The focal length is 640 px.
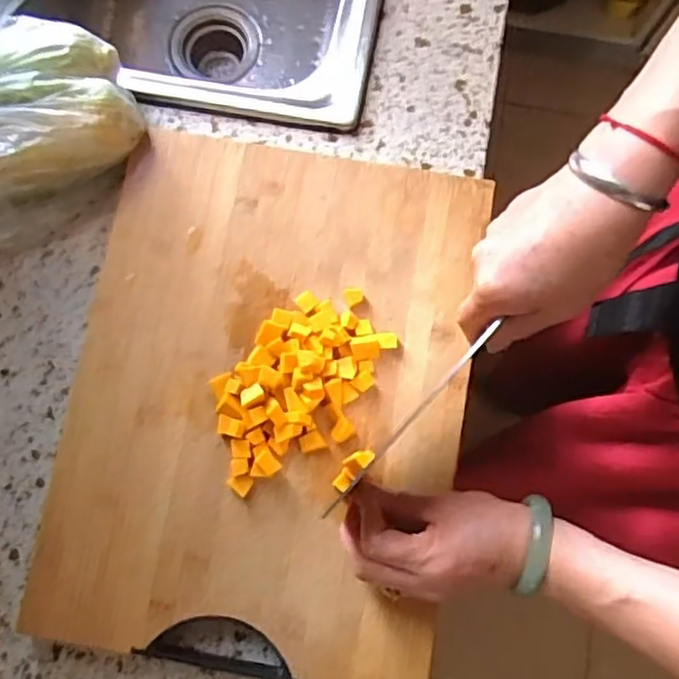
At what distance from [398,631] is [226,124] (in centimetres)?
42.6

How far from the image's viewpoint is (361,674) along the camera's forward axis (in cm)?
44.0

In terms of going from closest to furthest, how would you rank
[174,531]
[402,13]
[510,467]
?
[174,531], [402,13], [510,467]

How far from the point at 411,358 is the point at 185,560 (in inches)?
8.73

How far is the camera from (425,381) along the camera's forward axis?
0.487m

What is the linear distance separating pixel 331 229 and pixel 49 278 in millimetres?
235

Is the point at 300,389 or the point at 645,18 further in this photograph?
the point at 645,18

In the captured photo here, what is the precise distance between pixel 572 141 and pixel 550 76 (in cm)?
15.5

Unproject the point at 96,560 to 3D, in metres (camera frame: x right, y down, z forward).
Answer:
(-0.172, 0.156, 0.440)

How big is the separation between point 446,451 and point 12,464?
0.333m

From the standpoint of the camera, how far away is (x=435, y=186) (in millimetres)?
522

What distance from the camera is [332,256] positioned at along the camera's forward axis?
506 millimetres

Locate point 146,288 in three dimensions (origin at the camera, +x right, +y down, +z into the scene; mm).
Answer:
(-147, -39, 486)

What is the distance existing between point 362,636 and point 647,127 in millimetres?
358

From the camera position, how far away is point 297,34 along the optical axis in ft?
2.670

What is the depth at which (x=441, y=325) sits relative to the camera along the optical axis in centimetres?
49.6

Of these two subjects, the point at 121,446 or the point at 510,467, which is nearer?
the point at 121,446

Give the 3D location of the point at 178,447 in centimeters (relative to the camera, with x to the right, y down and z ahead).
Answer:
(-11.9, 8.0, 46.7)

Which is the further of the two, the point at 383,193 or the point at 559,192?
the point at 383,193

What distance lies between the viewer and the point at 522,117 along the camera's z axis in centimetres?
146.7

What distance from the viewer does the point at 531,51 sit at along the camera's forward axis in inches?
54.65

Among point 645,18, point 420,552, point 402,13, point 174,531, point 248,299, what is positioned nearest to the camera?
point 420,552

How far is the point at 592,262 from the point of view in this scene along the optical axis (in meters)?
0.341
